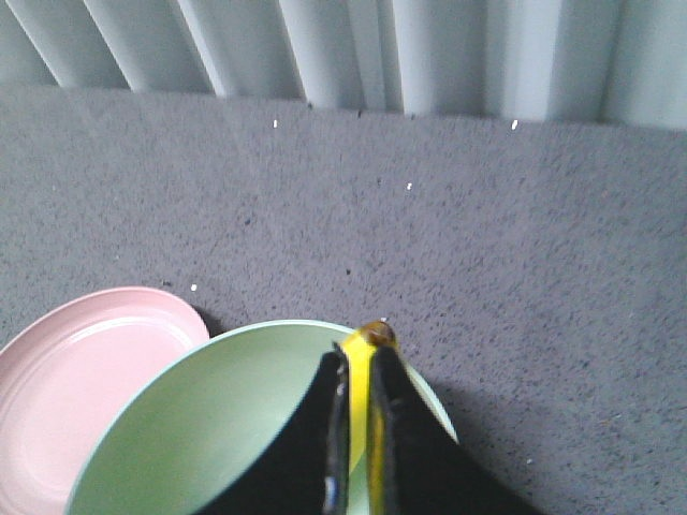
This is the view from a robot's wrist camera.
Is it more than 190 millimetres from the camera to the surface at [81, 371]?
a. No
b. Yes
b.
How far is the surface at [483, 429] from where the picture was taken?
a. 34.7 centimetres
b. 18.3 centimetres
a.
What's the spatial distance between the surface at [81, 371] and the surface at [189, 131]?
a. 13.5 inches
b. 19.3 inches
a.
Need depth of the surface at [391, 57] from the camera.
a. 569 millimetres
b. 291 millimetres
a.
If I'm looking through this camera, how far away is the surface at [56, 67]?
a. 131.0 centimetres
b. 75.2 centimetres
b.
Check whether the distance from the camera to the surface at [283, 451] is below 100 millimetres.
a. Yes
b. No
a.
